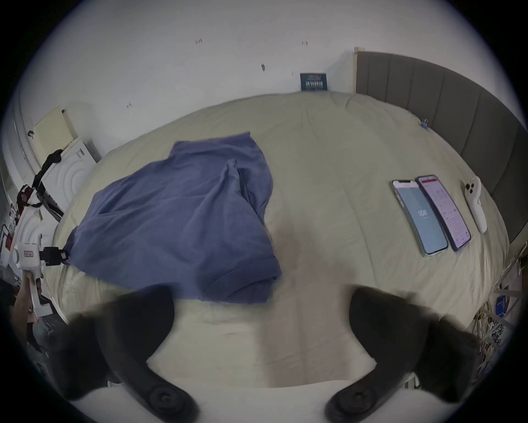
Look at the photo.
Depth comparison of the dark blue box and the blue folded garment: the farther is the dark blue box.
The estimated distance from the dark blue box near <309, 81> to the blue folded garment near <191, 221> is 1.052 meters.
